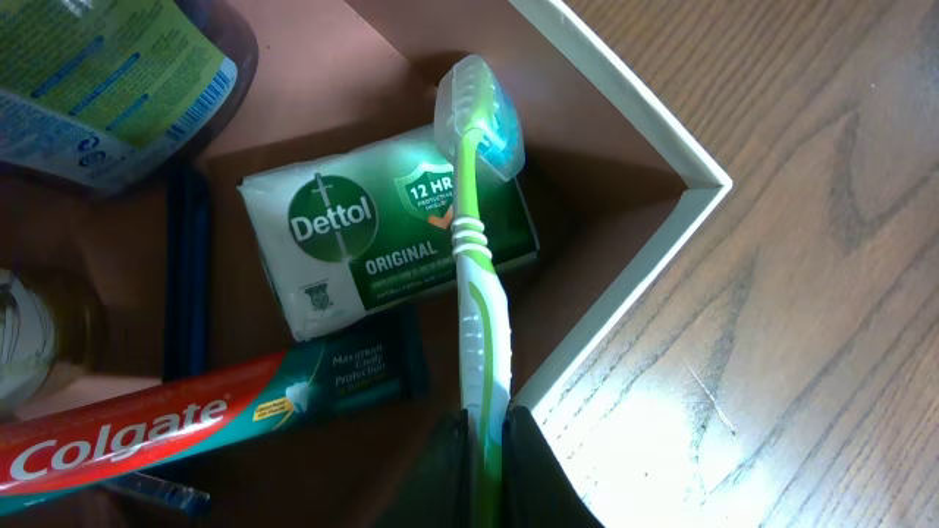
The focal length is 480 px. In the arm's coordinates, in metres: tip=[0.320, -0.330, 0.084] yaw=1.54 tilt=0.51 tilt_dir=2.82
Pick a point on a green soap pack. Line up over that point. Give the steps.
Green soap pack: at (349, 211)
Going straight down, the gripper lands at: (436, 362)
Offset right in the image: about -0.030 m
Offset up in the image: about 0.051 m
Image right, in the arm's axes = (cos(yaw), sin(yaw)) = (cos(1.54), sin(1.54)) = (0.031, 1.000)
Image up, in the arm's axes = (-sin(yaw), cos(yaw)) = (-1.000, 0.031)
Move = offset right * image right + offset up * image up = -0.030 * (0.031, 1.000) + 0.051 * (-1.000, 0.031) = (-0.052, -0.028) m
Goal = tip + move = (0.320, -0.330) + (-0.052, -0.028) = (0.268, -0.358) m
Distance to move = sqrt((-0.052)^2 + (-0.028)^2) = 0.059 m
Lined up already (within 0.02 m)? 0.059 >= 0.02, so no
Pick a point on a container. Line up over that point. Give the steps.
Container: at (624, 184)
Going straight down, the gripper lands at: (436, 362)
Offset right in the image: about 0.050 m
Offset up in the image: about 0.059 m
Image right, in the arm's axes = (cos(yaw), sin(yaw)) = (cos(1.54), sin(1.54)) = (0.031, 1.000)
Image up, in the arm's axes = (-sin(yaw), cos(yaw)) = (-1.000, 0.031)
Move = offset right * image right + offset up * image up = 0.050 * (0.031, 1.000) + 0.059 * (-1.000, 0.031) = (-0.057, 0.052) m
Goal = tip + move = (0.320, -0.330) + (-0.057, 0.052) = (0.263, -0.278) m
Distance to move = sqrt((-0.057)^2 + 0.052^2) = 0.077 m
Lined up already (within 0.02 m)? 0.077 >= 0.02, so no
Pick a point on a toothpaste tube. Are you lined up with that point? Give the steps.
Toothpaste tube: at (354, 368)
Going straight down, the gripper lands at: (436, 362)
Offset right in the image: about -0.028 m
Offset up in the image: about 0.001 m
Image right, in the arm's axes = (cos(yaw), sin(yaw)) = (cos(1.54), sin(1.54)) = (0.031, 1.000)
Image up, in the arm's axes = (-sin(yaw), cos(yaw)) = (-1.000, 0.031)
Move = offset right * image right + offset up * image up = -0.028 * (0.031, 1.000) + 0.001 * (-1.000, 0.031) = (-0.002, -0.028) m
Goal = tip + move = (0.320, -0.330) + (-0.002, -0.028) = (0.318, -0.358) m
Distance to move = sqrt((-0.002)^2 + (-0.028)^2) = 0.028 m
Lined up (within 0.02 m)? 0.028 >= 0.02, so no
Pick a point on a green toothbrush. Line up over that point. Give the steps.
Green toothbrush: at (477, 131)
Going straight down, the gripper lands at: (436, 362)
Offset right in the image: about 0.007 m
Offset up in the image: about 0.071 m
Image right, in the arm's axes = (cos(yaw), sin(yaw)) = (cos(1.54), sin(1.54)) = (0.031, 1.000)
Image up, in the arm's axes = (-sin(yaw), cos(yaw)) = (-1.000, 0.031)
Move = offset right * image right + offset up * image up = 0.007 * (0.031, 1.000) + 0.071 * (-1.000, 0.031) = (-0.071, 0.009) m
Goal = tip + move = (0.320, -0.330) + (-0.071, 0.009) = (0.249, -0.321) m
Distance to move = sqrt((-0.071)^2 + 0.009^2) = 0.072 m
Lined up already (within 0.02 m)? 0.072 >= 0.02, so no
